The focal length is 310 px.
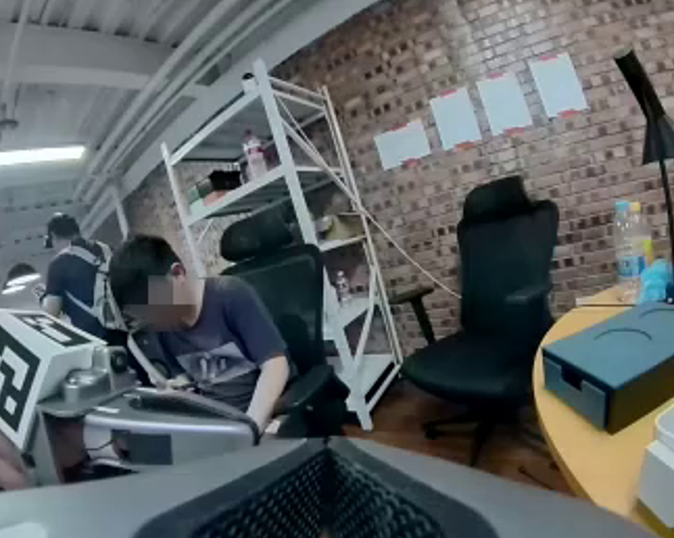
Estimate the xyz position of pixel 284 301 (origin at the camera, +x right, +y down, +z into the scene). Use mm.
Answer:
(-186, 115, 1111)

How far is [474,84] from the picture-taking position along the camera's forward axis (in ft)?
4.793

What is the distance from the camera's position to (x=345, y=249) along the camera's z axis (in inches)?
81.01

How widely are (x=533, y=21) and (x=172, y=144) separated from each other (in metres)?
2.983

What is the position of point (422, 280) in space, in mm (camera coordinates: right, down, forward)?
(517, 67, 1876)

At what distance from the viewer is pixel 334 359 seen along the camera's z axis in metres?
2.001

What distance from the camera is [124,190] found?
135.49 inches

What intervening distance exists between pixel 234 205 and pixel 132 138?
1.827m

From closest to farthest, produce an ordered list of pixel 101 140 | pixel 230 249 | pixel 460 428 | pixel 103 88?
pixel 230 249
pixel 460 428
pixel 103 88
pixel 101 140

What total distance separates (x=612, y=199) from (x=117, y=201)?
457.8cm

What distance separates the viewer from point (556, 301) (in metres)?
1.501

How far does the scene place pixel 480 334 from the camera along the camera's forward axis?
1.326 m

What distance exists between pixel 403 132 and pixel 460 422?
1.544 m

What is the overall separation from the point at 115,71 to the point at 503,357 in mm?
2782

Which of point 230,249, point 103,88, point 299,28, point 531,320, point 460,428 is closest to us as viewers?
point 531,320

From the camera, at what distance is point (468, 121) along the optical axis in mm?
1530

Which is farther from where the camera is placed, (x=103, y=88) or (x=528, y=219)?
(x=103, y=88)

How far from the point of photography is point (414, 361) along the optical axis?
4.154 feet

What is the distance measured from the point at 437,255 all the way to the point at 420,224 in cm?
20.4

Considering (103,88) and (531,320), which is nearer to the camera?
(531,320)

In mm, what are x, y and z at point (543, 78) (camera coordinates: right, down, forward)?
(1017, -948, 1286)

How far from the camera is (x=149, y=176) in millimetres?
3128
